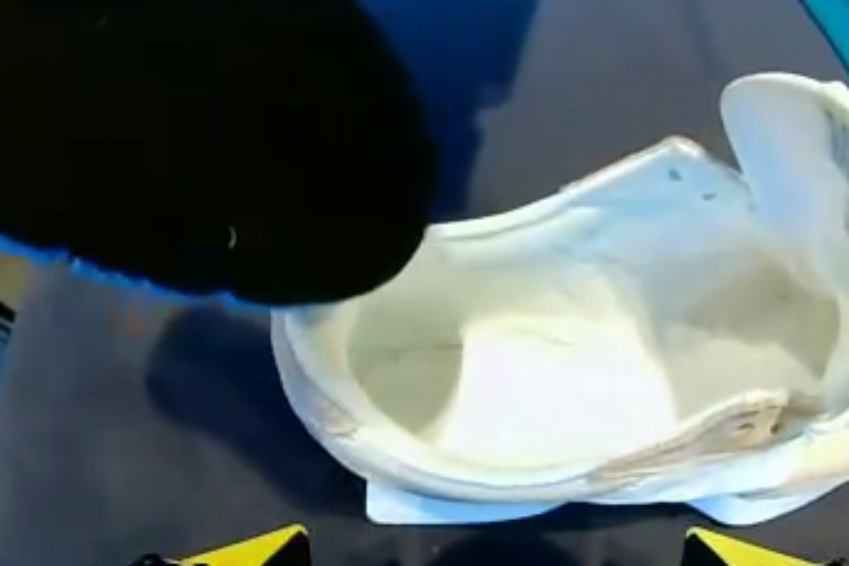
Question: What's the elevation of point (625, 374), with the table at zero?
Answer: 3.7 cm.

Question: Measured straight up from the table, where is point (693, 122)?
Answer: 0.0 cm.

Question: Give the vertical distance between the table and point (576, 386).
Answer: 3.5 cm.

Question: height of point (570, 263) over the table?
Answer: 7.2 cm.

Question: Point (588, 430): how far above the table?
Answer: 3.2 cm.

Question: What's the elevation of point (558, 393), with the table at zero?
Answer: 3.4 cm.

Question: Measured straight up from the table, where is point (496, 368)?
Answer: 3.7 cm.

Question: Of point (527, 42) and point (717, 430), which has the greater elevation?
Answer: Point (717, 430).

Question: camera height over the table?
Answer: 21.8 cm.

